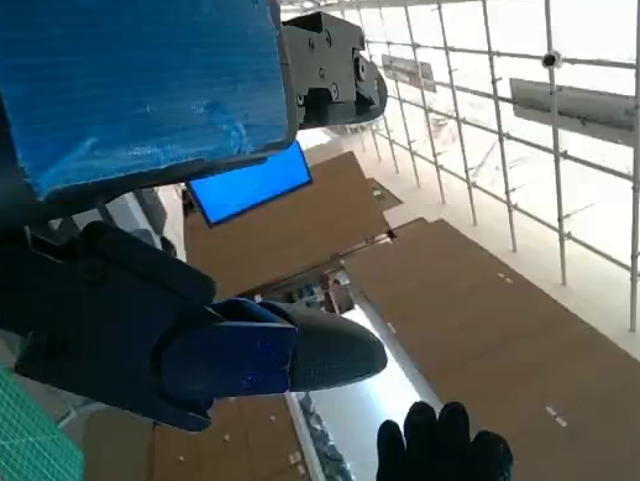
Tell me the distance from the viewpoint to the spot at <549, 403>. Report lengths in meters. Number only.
2.18
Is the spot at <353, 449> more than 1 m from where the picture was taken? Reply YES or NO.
YES
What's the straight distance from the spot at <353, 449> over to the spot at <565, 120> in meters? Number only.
2.32
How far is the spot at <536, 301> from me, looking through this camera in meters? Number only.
2.78
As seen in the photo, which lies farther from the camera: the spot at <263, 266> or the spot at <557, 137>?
spot at <263, 266>
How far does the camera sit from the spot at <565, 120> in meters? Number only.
3.02
